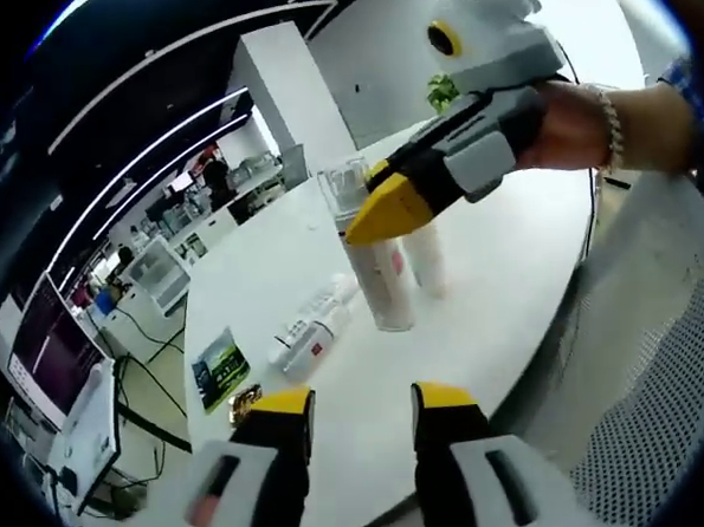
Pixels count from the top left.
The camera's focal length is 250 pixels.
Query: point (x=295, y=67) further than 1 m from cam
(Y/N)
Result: Y
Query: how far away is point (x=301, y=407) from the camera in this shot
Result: 0.088 m
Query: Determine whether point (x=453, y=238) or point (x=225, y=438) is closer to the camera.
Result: point (x=225, y=438)
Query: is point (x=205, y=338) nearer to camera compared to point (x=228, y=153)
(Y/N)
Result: Y
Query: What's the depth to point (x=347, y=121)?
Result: 3.631 m
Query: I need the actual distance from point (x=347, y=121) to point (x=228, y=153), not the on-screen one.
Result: 2.905 m
